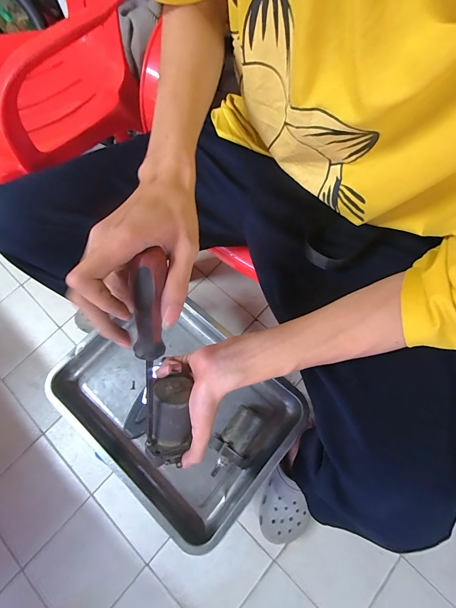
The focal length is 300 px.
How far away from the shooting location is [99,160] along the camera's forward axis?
0.405m

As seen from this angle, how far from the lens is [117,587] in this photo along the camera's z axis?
0.681m

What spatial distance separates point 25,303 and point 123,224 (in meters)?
0.899

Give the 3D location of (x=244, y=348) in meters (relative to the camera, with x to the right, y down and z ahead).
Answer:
(0.018, 0.047, 0.317)

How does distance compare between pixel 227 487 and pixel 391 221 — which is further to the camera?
pixel 227 487

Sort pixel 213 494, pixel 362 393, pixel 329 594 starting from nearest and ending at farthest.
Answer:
1. pixel 362 393
2. pixel 213 494
3. pixel 329 594

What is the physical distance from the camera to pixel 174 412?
12.92 inches

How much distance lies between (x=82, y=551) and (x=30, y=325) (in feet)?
1.988

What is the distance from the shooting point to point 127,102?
67.3cm

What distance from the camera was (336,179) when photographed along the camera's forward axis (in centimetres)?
31.7

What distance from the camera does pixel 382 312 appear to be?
285mm

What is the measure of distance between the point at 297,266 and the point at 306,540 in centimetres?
67.4

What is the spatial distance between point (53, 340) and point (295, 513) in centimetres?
77.8

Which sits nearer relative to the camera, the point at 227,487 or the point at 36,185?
the point at 36,185

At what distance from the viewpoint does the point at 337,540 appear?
2.276 ft

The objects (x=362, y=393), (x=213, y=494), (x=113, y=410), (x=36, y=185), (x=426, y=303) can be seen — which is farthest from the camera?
(x=113, y=410)

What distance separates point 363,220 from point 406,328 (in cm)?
12.2

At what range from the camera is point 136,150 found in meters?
0.410

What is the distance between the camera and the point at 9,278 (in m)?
0.952

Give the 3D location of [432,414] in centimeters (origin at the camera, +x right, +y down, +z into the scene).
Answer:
(18.6, 10.1, 27.5)

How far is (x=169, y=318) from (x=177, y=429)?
172 mm

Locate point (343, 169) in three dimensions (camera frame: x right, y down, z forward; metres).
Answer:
(0.116, -0.136, 0.305)
